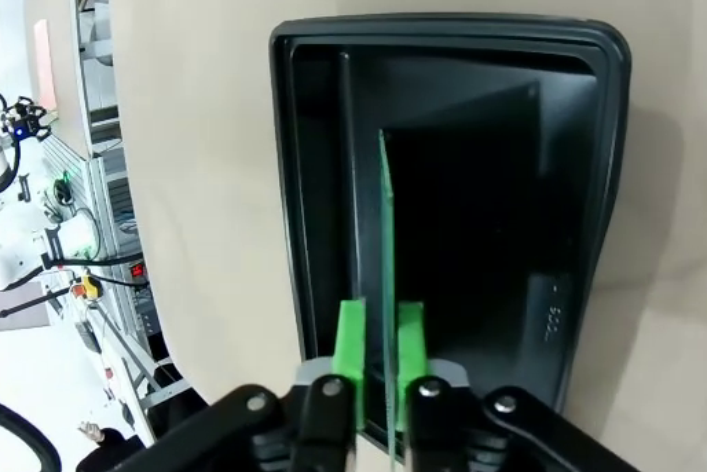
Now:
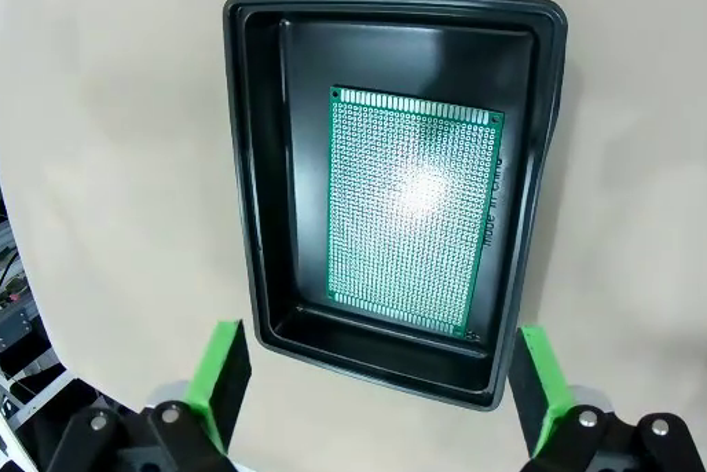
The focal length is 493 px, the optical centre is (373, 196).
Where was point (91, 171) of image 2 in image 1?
[196, 187]
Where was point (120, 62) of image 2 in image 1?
[215, 87]
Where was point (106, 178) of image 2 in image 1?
[207, 195]
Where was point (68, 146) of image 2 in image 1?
[179, 161]
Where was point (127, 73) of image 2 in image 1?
[221, 98]
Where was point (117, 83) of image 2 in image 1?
[214, 106]
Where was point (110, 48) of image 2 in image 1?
[208, 73]
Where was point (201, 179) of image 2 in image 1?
[278, 209]
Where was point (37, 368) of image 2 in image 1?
hidden
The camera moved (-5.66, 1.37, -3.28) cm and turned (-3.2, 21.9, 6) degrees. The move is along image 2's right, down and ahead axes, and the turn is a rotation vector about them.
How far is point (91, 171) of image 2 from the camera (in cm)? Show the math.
Same point in image 1: (196, 187)
Lens distortion: too large to triangulate
Depth ≈ 31.4 cm
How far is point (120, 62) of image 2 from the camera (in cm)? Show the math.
Same point in image 1: (215, 87)
Lens distortion: too large to triangulate
Depth ≈ 26.8 cm
